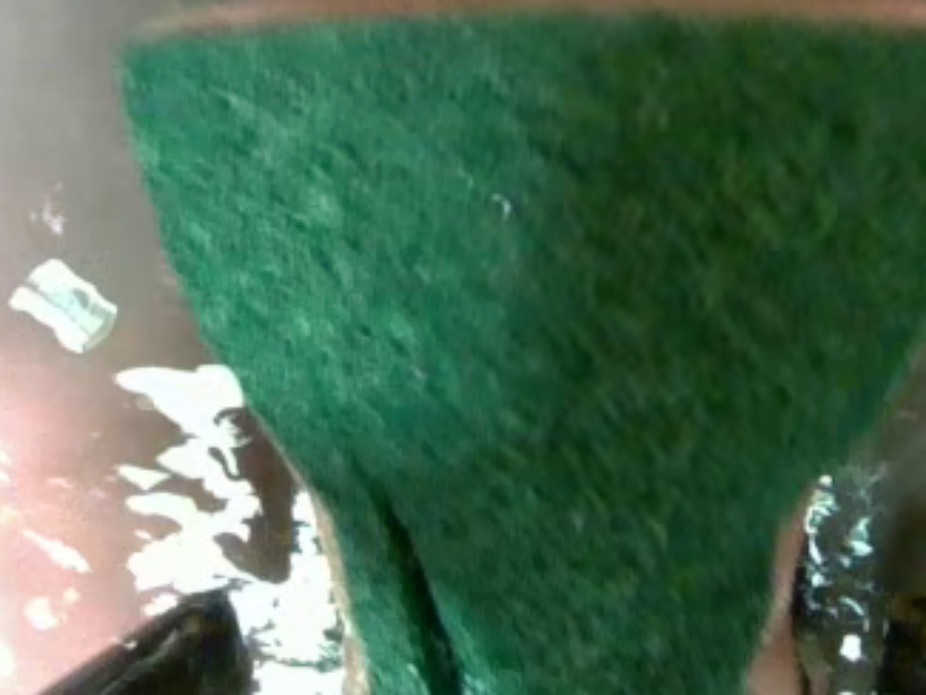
Seen from the gripper's frame, the fingertips reach the green sponge by moving 0.00 m to the right, 0.05 m up and 0.01 m back.
